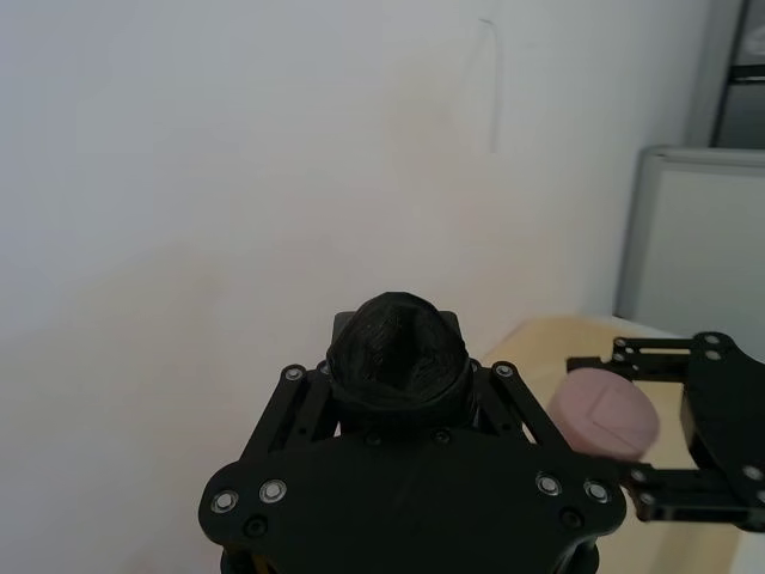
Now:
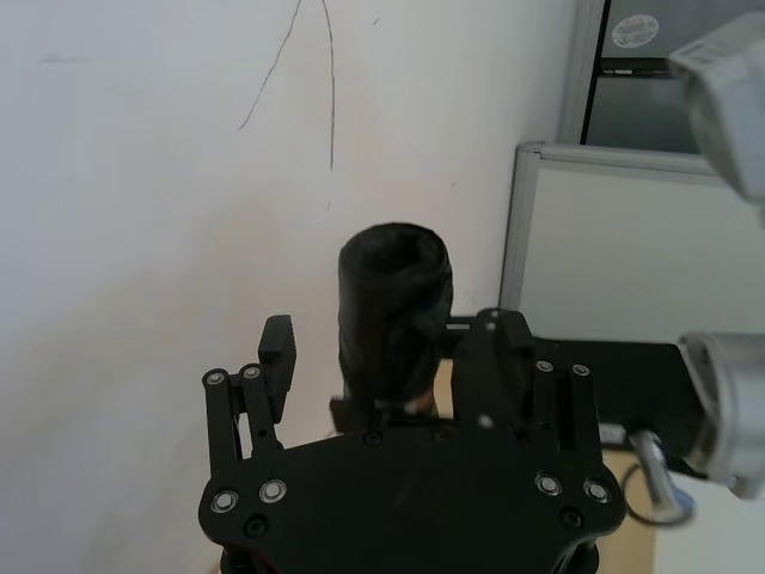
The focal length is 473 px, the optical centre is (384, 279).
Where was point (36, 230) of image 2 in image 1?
[345, 176]
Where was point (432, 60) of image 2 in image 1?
[567, 75]
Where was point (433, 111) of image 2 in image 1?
[566, 117]
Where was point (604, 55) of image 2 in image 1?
[737, 63]
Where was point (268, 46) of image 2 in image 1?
[461, 69]
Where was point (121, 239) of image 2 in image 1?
[377, 188]
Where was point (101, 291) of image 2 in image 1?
[365, 218]
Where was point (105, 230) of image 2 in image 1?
[371, 181]
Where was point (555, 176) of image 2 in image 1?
[678, 178]
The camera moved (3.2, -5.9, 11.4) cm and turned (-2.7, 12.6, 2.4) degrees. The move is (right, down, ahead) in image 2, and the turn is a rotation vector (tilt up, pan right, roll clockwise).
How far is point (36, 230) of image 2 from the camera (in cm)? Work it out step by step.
Match in image 1: (345, 176)
Lens distortion: small
Corrected for the turn = (345, 176) rotated by (2.7, -12.6, -2.4) degrees = (230, 151)
Disparity in x = 230 - 36 = 194 px
Pixels from centre = 230 - 384 = -154 px
Depth = (focal length * move right - pixels from centre * move ahead) / disparity = (473 * 3.2 - (-154) * 11.4) / 194 = (1513.6 - (-1755.6)) / 194 = 3269.2 / 194 = 16.9 cm
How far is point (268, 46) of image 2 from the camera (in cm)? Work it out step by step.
Match in image 1: (461, 69)
Lens distortion: small
Corrected for the turn = (461, 69) rotated by (2.7, -12.6, -2.4) degrees = (347, 43)
Disparity in x = 347 - 268 = 79 px
Pixels from centre = 347 - 384 = -37 px
Depth = (focal length * move right - pixels from centre * move ahead) / disparity = (473 * 3.2 - (-37) * 11.4) / 79 = (1513.6 - (-421.8)) / 79 = 1935.4 / 79 = 24.5 cm
